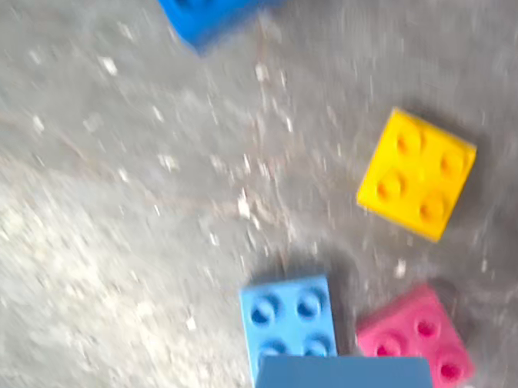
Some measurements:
Input: Quick check: width of the yellow brick located at [422, 163]? Reply in plain English.
Output: Just about 3.2 cm.
Input: How much distance separates the camera from the pink brick located at [412, 330]? Reply in plain English.
Output: It's 18.2 cm away.
